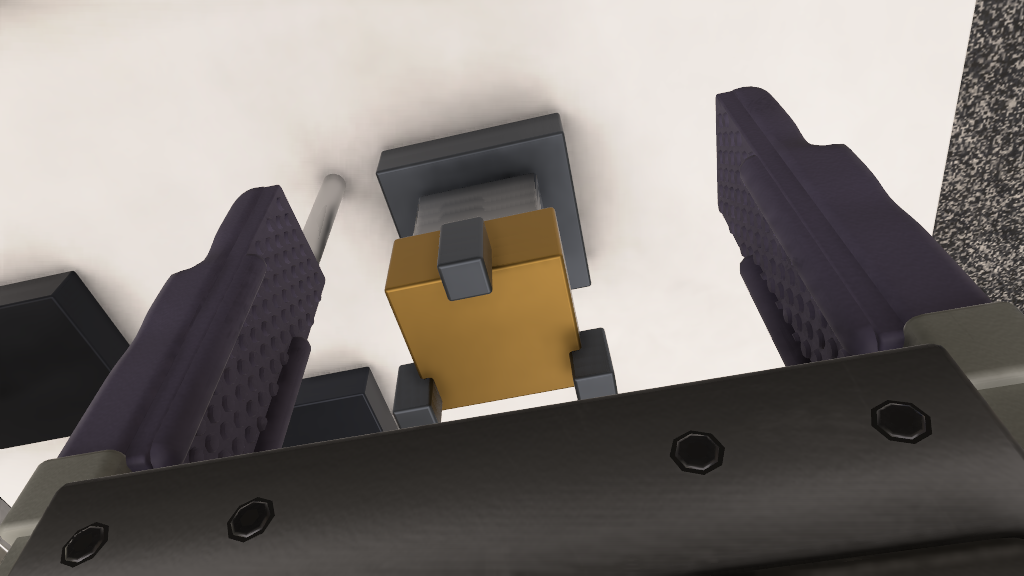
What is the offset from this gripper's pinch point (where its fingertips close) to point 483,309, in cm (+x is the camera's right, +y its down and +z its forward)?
(-1.2, 3.1, 16.4)

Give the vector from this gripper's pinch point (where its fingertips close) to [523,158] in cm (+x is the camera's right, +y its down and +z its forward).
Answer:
(0.8, -5.2, 22.8)

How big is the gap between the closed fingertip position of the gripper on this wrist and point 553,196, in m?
0.247

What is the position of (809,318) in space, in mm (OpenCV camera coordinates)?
(45, 5, 102)

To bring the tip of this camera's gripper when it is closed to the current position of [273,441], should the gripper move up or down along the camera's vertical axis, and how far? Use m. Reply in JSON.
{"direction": "down", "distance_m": 0.049}

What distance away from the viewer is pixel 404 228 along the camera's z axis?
0.404m

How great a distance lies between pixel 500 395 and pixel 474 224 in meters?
0.100

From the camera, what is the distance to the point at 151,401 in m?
0.099

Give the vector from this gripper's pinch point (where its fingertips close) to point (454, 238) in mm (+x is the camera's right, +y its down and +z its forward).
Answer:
(-23, 0, 139)

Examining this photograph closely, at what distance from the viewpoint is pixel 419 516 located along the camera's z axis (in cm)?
6.2

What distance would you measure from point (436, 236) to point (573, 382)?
4.04 inches

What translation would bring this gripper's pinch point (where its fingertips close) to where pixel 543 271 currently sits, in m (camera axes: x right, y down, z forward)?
(0.016, 0.014, 0.153)

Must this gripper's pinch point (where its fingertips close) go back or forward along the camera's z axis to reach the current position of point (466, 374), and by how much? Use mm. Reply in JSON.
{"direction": "forward", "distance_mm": 189}

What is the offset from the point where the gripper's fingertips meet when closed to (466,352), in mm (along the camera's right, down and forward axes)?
(-21, 53, 180)

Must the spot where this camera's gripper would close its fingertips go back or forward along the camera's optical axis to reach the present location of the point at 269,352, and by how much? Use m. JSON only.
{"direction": "back", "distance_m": 0.024}

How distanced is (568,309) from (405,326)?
0.257ft

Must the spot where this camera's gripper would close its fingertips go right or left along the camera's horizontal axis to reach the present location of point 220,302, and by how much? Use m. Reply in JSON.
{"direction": "left", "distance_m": 0.049}

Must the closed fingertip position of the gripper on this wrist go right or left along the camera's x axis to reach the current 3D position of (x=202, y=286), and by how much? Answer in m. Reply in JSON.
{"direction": "left", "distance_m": 0.053}

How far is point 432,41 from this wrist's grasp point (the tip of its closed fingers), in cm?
24.9

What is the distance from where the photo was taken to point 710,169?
422 millimetres
